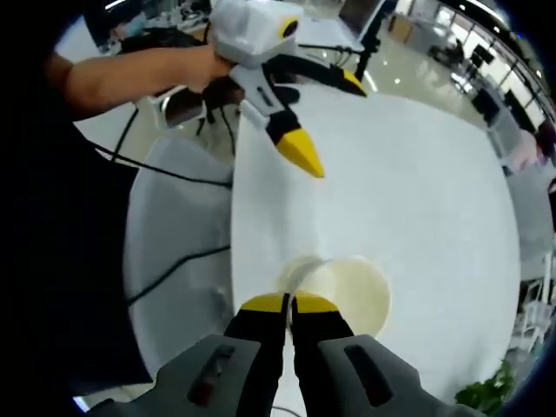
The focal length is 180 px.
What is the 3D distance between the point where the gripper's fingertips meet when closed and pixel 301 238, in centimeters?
19.3

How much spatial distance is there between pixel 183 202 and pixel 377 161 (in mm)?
398

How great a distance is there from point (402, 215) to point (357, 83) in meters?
0.27

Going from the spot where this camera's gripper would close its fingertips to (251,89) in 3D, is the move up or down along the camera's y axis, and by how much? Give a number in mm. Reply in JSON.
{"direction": "up", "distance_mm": 164}

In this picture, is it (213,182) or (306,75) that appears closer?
(306,75)

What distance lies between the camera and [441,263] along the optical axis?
302 mm

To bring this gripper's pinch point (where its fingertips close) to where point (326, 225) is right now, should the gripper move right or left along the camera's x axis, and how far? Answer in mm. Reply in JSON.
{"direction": "right", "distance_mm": 59}

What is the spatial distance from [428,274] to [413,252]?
71 millimetres

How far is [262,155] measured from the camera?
369mm

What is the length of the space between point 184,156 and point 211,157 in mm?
63

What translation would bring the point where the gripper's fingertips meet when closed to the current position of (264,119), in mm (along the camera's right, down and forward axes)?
(-31, -134, 15)

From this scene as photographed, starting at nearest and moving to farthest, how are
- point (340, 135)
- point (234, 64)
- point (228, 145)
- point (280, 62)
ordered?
point (234, 64) < point (280, 62) < point (340, 135) < point (228, 145)

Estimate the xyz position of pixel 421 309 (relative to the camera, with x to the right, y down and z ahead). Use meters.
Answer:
(0.287, 0.210, 0.274)

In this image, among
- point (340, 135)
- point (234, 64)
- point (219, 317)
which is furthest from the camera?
point (340, 135)

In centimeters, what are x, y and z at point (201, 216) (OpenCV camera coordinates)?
(-15.1, 0.9, 30.1)

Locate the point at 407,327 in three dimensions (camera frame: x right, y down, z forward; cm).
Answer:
(24.7, 23.9, 26.5)

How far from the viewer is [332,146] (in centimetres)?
37.8

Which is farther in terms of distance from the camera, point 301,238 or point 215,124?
point 215,124

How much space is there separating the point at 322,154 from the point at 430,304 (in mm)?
417

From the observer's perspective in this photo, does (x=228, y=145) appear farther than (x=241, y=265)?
Yes

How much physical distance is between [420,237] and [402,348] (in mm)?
249

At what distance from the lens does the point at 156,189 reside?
0.22 meters

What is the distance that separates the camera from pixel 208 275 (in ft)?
0.98

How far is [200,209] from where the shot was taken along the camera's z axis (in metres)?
0.30

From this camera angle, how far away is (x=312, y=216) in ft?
1.09

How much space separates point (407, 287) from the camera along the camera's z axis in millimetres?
290

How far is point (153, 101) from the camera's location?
1.879 feet
